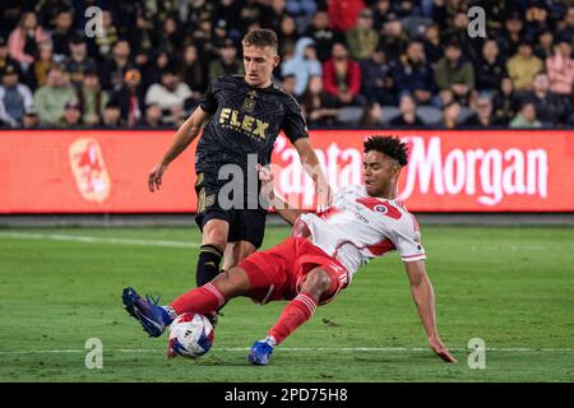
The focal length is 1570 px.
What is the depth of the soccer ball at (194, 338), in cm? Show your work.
Edge pixels: (168, 335), (214, 335)
Physical span ≈ 28.1 cm
Span in pixels = 214 - 168 = 46 px
Distance = focal length × physical span / span in pixels = 1570 × 28.1 / 46 = 959.1 cm
